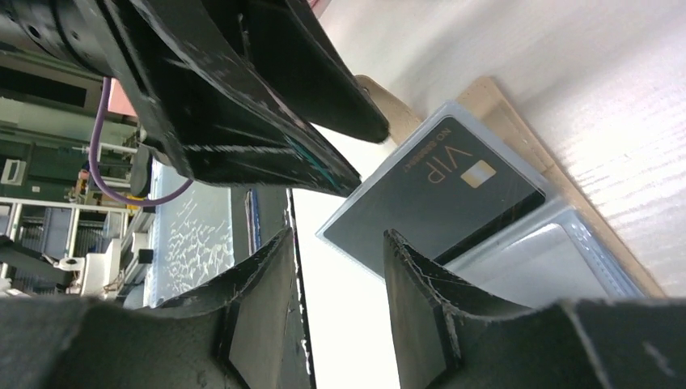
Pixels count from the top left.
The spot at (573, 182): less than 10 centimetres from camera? no
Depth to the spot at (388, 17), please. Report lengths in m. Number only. 0.235
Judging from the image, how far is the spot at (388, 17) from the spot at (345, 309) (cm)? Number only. 19.6
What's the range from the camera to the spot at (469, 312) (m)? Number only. 0.065
